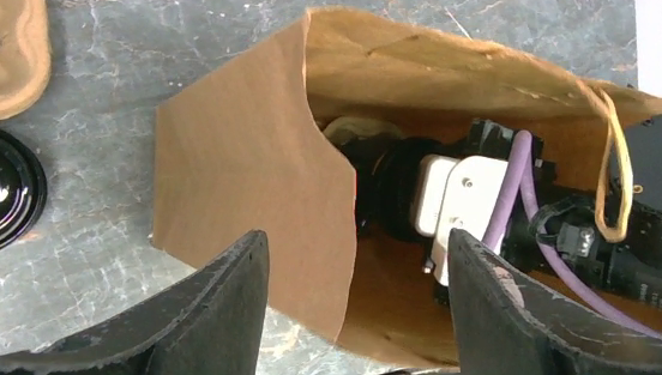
Range to pixel (457, 177)?
Answer:
9.7 inches
how far away is pixel (110, 131) from pixel (100, 153)
Answer:
0.8 inches
How far back from pixel (459, 277) is pixel (276, 175) along the optical axis?
Answer:
4.2 inches
Please report the distance between the lens and pixel (100, 153).
Answer:
16.9 inches
